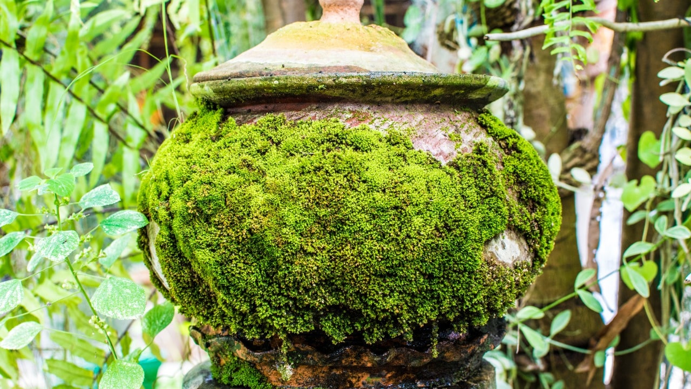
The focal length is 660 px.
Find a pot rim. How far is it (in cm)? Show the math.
Position in the image: (356, 88)
Endpoints: (190, 88), (508, 88)
Apparent size = 508 − 190 = 318 px
Real size ≈ 25.4 cm
Depth = focal length × real size / apparent size = 660 × 25.4 / 318 = 52.7 cm
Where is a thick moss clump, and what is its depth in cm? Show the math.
Position in the image: (340, 227)
Endpoints: (140, 206), (554, 234)
Apparent size = √((554 − 140)² + (234 − 206)²) = 415 px
Real size ≈ 31.5 cm
Depth = focal length × real size / apparent size = 660 × 31.5 / 415 = 50.1 cm
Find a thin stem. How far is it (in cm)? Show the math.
Position in the image: (79, 283)
Endpoints: (54, 194), (115, 357)
Apparent size = √((115 − 54)² + (357 − 194)²) = 174 px
Real size ≈ 14.5 cm
Depth = focal length × real size / apparent size = 660 × 14.5 / 174 = 55.0 cm
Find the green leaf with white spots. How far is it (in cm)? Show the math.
Position in the image: (120, 299)
Endpoints: (93, 294), (146, 303)
Apparent size = √((146 − 93)² + (303 − 294)²) = 54 px
Real size ≈ 4.3 cm
Depth = focal length × real size / apparent size = 660 × 4.3 / 54 = 52.6 cm
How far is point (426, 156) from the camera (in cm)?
52.0
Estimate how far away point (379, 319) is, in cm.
50.3
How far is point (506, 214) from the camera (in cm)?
52.7
